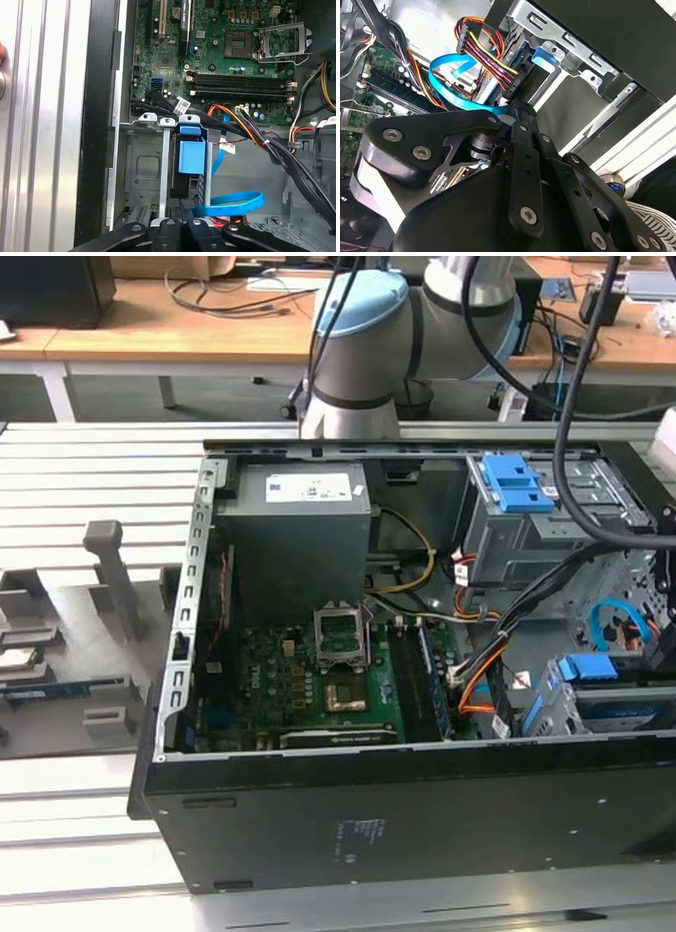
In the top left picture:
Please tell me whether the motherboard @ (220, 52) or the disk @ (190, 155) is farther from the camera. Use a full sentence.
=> Of the motherboard @ (220, 52) and the disk @ (190, 155), the more remote from the camera is the motherboard.
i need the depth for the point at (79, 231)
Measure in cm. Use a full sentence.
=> Looking through the camera, the point at (79, 231) is about 15.1 cm away.
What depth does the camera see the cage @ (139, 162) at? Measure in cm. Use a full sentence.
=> Looking through the camera, the cage @ (139, 162) is about 32.4 cm away.
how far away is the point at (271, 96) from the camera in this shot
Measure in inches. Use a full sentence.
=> From the lens, the point at (271, 96) is about 11.2 in away.
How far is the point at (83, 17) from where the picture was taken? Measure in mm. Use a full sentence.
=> In this image, the depth of the point at (83, 17) is roughly 342 mm.
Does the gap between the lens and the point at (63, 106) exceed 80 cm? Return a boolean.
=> False
